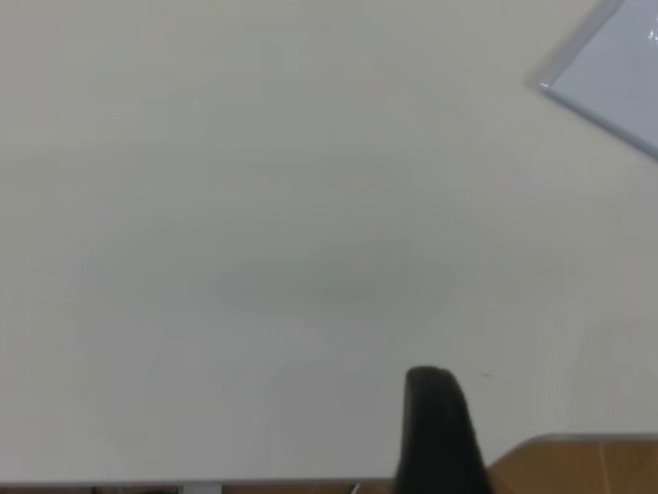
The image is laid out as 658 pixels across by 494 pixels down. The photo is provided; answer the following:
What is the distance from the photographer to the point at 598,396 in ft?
1.519

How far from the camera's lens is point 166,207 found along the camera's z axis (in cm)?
51.9

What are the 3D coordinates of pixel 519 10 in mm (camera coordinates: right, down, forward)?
(145, -181, 591)

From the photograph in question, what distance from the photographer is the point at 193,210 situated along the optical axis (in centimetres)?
51.9

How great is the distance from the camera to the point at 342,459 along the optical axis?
1.463ft

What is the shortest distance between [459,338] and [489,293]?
37 millimetres

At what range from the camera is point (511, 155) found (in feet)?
1.765

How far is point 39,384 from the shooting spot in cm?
46.6

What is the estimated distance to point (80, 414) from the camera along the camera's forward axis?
1.502ft

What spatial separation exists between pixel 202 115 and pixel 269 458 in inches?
9.85

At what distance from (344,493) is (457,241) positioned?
2.603ft

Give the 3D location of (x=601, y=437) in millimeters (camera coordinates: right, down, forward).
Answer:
(159, 112, 456)

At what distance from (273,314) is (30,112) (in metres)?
0.239

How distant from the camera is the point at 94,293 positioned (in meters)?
0.492
